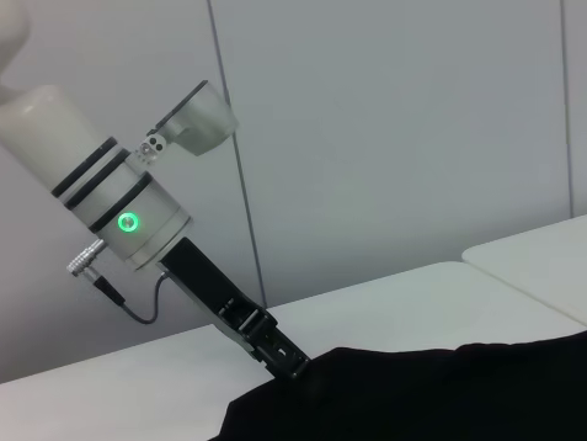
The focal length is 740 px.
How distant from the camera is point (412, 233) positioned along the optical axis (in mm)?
870

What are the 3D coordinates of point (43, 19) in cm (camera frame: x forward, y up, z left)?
(72.4, 19.3, 23.8)

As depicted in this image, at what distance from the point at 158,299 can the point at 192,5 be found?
0.316m

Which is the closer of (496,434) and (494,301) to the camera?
(496,434)

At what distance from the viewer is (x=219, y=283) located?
537 millimetres

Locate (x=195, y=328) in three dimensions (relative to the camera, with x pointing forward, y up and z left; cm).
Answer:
(83.6, -12.0, 10.9)

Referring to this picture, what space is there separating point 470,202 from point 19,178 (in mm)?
496

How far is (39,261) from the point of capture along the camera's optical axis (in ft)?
2.586

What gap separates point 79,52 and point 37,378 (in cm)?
31.4

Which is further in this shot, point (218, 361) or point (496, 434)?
point (218, 361)

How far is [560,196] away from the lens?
89.5 cm

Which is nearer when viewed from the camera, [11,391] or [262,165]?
[11,391]

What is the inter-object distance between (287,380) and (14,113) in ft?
0.900

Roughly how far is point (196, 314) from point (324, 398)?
0.306 meters

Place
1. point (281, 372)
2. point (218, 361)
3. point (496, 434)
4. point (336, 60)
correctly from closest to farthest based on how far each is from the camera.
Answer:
1. point (496, 434)
2. point (281, 372)
3. point (218, 361)
4. point (336, 60)

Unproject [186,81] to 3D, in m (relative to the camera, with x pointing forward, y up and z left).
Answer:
(0.768, 0.142, 0.110)

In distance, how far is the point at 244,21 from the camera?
76.0cm

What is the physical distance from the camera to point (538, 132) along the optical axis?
86.4 centimetres

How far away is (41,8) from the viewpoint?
2.365 feet

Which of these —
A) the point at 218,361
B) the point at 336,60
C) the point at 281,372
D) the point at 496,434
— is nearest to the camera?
the point at 496,434

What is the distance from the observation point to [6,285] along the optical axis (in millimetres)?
787

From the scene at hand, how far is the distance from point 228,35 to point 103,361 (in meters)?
0.344

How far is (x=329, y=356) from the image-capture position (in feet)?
2.050
